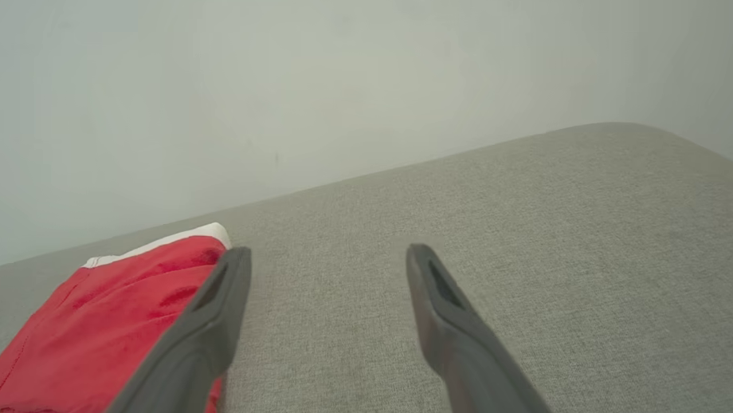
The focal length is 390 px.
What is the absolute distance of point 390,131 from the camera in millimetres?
622

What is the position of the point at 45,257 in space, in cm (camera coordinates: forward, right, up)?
(49.4, -44.2, -6.9)

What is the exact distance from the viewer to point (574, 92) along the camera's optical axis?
60.8cm

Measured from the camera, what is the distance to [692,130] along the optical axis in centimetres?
63.9

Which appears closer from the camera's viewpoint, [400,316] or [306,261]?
[400,316]

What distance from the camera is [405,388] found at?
0.210 metres

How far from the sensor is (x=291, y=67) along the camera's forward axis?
575 millimetres

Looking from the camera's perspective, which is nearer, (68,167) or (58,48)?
(58,48)

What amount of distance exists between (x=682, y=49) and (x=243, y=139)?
0.656m

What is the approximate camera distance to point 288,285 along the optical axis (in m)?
0.304

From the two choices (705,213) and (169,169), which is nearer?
(705,213)

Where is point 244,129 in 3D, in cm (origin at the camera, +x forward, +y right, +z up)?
(61.0, -19.2, 12.0)

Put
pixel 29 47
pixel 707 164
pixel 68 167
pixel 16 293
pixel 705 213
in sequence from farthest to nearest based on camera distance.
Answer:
pixel 68 167, pixel 29 47, pixel 16 293, pixel 707 164, pixel 705 213

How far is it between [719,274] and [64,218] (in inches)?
34.18

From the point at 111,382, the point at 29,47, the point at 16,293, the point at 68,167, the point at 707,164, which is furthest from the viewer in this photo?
the point at 68,167

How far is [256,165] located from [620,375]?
56.0cm

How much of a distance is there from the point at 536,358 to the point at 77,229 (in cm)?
77.3

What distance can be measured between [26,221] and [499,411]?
0.876 meters

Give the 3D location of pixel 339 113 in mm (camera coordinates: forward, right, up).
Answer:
(607, -43, 141)

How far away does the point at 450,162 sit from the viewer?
466 millimetres

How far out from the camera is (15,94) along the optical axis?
1.861 feet

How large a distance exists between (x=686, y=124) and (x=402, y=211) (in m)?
0.551

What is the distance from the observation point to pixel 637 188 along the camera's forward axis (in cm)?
33.4
